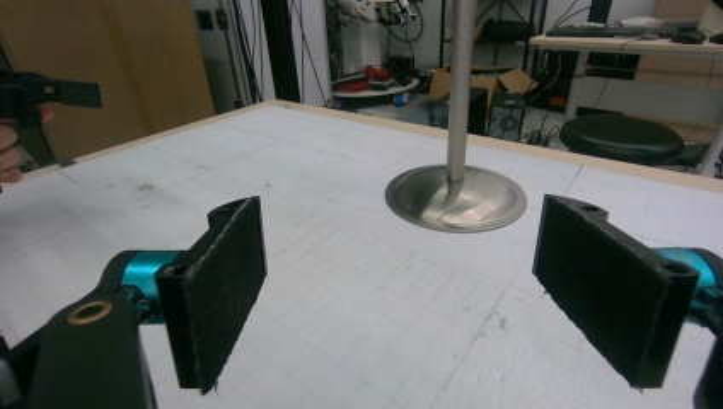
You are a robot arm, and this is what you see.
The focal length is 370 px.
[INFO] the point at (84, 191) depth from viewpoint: 46.3 cm
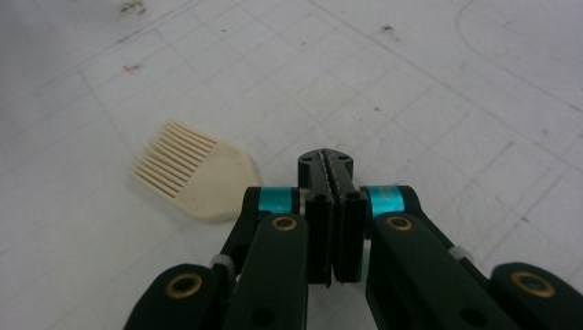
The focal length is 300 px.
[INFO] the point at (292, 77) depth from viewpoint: 14.5 cm
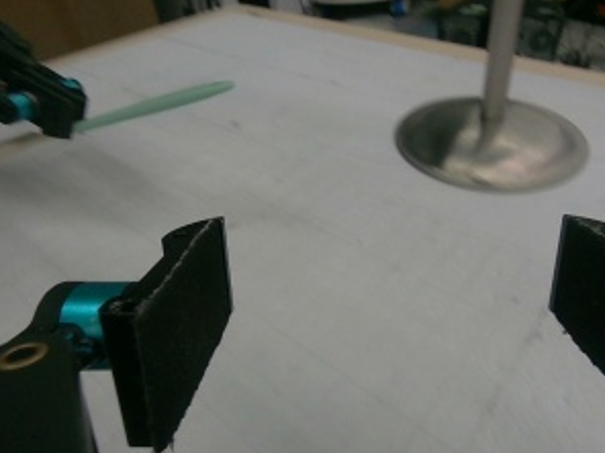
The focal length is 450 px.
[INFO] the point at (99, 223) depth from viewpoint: 31.2 cm
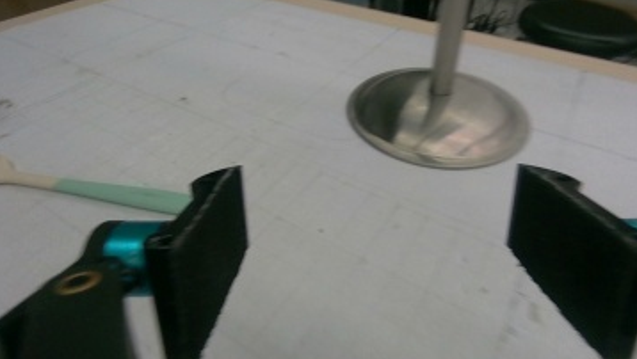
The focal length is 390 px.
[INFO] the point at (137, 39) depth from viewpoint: 44.6 cm
